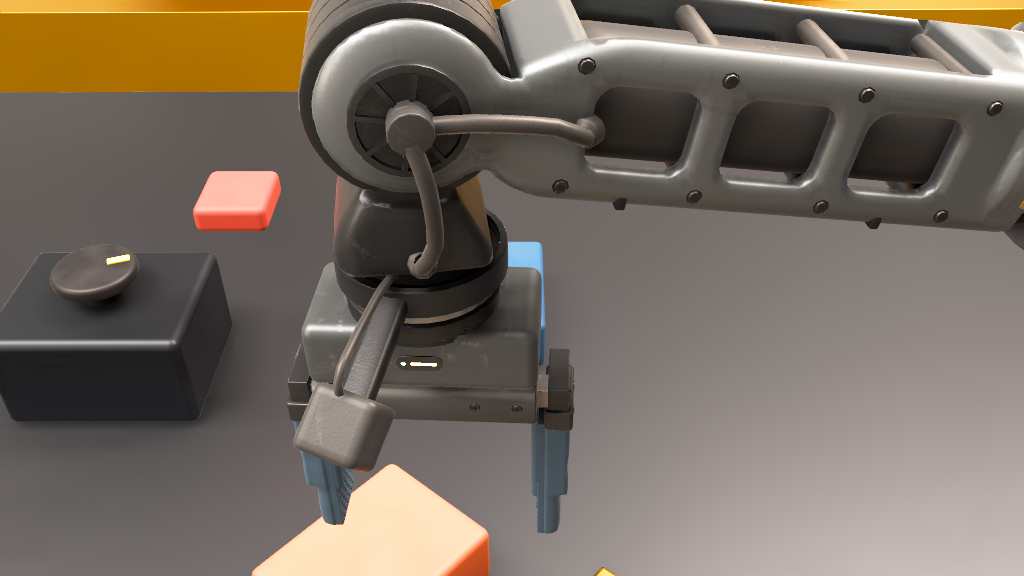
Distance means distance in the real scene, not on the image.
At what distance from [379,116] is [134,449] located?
0.575 m

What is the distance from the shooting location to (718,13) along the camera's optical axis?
36.5cm

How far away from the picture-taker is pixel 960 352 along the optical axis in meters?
0.867

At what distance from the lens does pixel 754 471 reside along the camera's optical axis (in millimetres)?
757

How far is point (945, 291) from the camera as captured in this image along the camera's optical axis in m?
0.938

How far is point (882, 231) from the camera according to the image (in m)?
1.021

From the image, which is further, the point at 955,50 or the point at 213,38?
the point at 213,38

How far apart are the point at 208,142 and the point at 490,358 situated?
0.903m

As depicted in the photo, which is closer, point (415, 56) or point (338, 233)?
point (415, 56)

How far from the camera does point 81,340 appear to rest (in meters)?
0.750

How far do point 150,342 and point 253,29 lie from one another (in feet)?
4.194

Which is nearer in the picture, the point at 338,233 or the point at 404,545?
the point at 338,233

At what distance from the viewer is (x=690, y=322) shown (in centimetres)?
90.3

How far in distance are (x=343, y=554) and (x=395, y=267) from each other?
350mm

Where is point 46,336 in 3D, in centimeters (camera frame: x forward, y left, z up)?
(75.3, 36.7, -3.8)

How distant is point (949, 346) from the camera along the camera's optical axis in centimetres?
87.4

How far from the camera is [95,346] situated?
0.748 m

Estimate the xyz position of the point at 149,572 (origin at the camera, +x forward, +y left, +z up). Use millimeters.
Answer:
(685, 260, -204)

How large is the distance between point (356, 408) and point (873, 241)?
2.688 ft

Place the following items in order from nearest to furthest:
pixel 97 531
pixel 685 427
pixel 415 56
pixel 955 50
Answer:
pixel 415 56, pixel 955 50, pixel 97 531, pixel 685 427

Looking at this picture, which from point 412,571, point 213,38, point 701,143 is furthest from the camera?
point 213,38

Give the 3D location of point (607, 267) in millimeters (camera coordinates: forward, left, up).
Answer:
(973, -97, 21)

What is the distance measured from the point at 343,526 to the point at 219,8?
1.481 metres
